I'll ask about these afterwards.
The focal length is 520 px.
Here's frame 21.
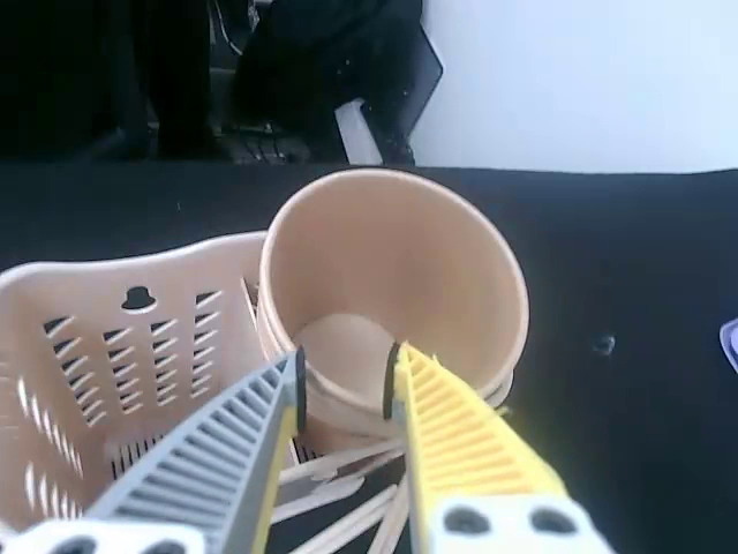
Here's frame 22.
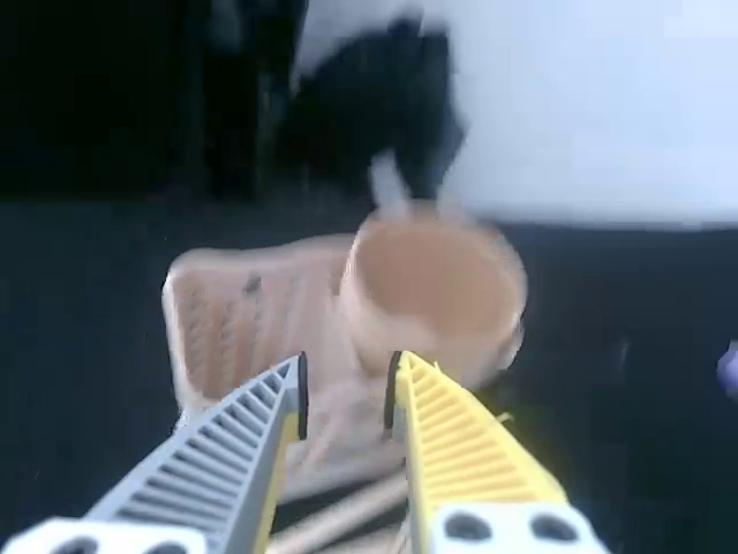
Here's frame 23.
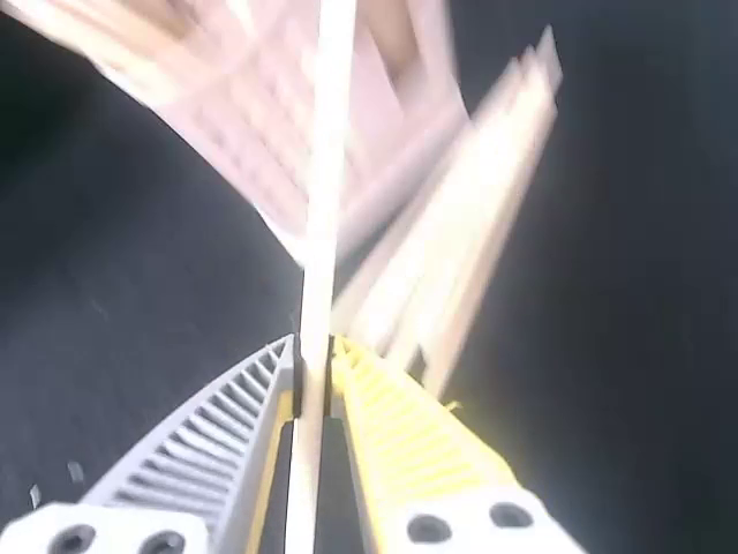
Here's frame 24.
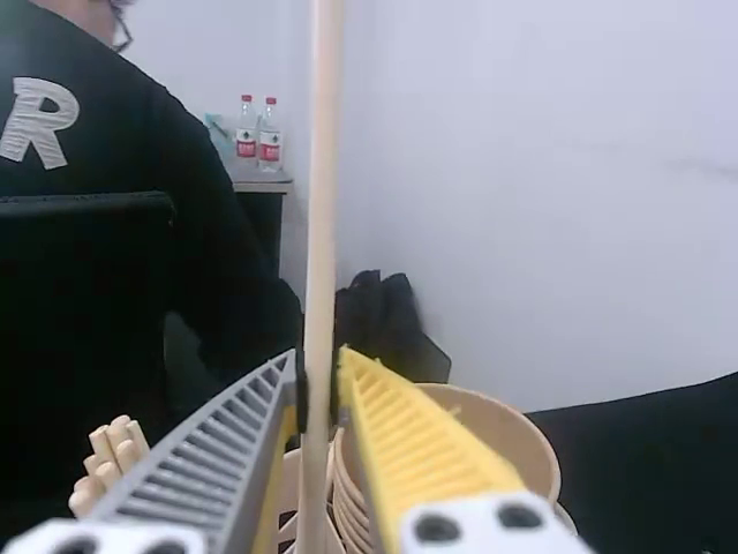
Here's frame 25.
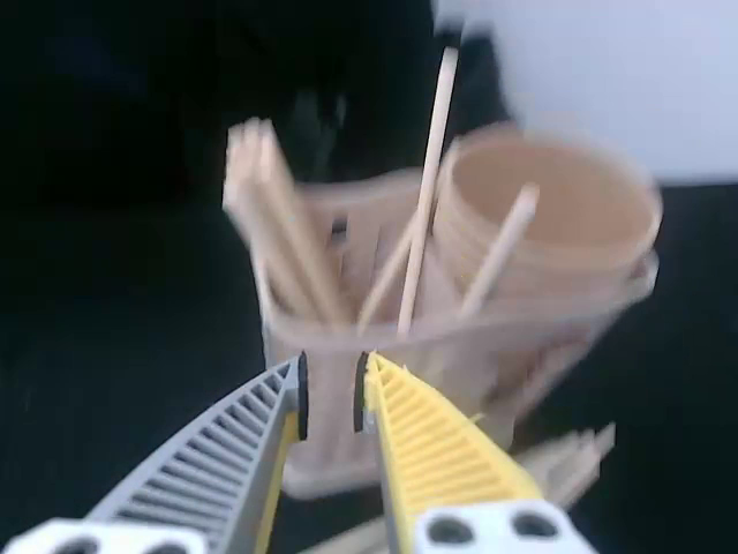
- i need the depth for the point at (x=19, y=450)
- 10.9 inches
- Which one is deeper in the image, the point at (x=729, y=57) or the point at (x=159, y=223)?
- The point at (x=729, y=57)
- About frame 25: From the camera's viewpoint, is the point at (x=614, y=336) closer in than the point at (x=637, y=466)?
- No
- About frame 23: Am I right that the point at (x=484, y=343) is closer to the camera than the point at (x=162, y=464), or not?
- No
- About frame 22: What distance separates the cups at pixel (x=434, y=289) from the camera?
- 10.2 inches
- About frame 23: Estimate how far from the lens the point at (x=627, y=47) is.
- 13.1 inches
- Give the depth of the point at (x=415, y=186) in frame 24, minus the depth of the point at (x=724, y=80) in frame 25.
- 22.0 inches
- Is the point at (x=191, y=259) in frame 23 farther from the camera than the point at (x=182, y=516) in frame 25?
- Yes
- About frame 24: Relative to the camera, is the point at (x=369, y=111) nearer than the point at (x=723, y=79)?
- No
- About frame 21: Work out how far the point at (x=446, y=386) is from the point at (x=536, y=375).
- 10.9 inches
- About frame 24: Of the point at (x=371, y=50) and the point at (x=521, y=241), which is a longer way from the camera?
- The point at (x=371, y=50)
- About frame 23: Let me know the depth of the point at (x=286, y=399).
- 4.5 inches
